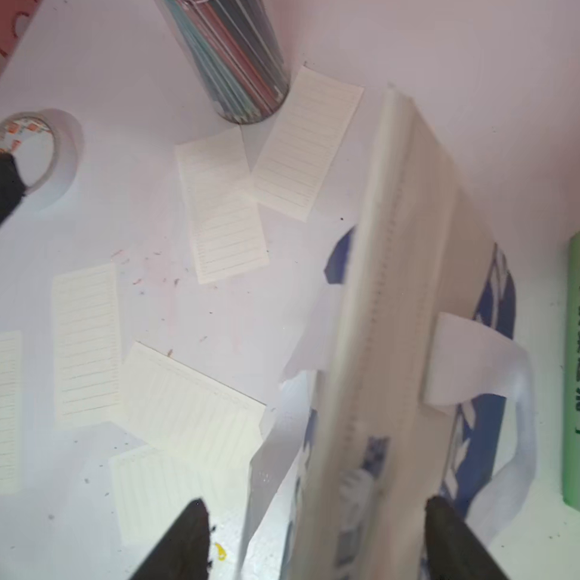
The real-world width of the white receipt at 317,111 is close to 7 centimetres.
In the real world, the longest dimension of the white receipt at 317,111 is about 14 centimetres.
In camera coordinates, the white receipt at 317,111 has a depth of 40 centimetres.
